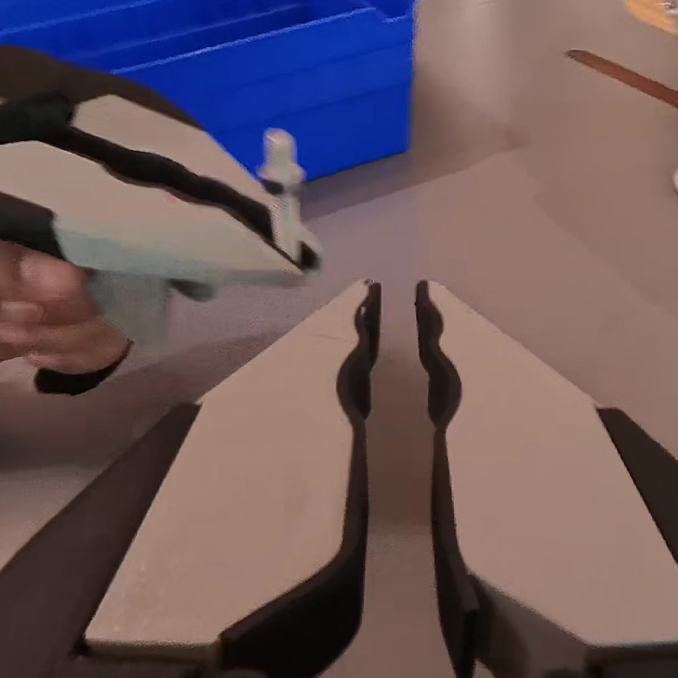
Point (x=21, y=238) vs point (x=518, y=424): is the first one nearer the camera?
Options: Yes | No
No
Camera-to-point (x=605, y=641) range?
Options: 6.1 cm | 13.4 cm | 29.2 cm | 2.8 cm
6.1 cm
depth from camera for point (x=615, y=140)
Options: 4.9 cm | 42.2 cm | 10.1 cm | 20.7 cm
42.2 cm
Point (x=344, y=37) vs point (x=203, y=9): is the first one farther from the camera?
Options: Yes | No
No
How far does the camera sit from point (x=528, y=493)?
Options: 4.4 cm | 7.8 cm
7.8 cm
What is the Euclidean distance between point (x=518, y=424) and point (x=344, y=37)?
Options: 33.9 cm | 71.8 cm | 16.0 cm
33.9 cm
